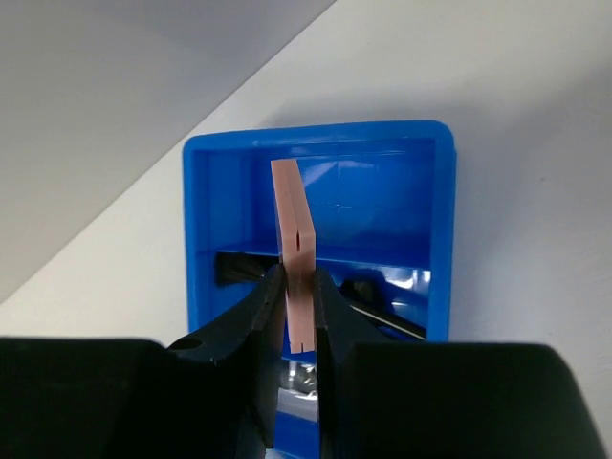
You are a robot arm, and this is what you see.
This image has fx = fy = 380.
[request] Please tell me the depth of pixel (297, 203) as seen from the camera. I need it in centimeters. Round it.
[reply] 14 cm.
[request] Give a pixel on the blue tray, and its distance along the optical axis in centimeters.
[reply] (437, 240), 22 cm
